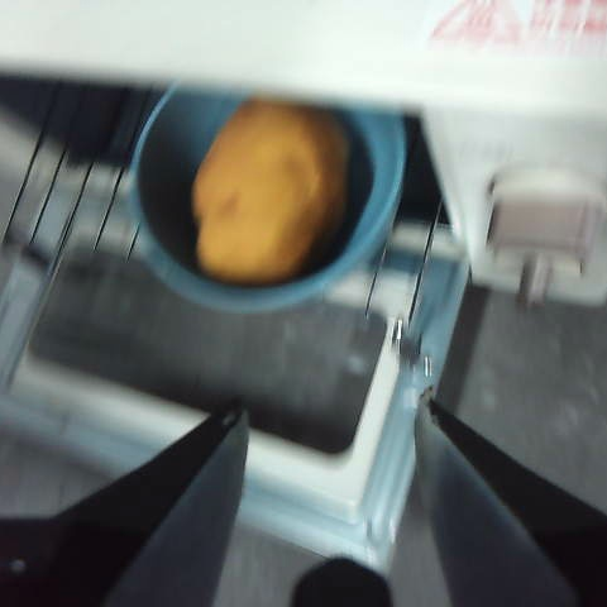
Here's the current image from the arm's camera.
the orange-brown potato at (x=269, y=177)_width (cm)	6.6
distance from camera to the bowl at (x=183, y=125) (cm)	26.7
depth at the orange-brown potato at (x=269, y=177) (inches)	8.8
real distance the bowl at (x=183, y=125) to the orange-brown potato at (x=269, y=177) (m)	0.070
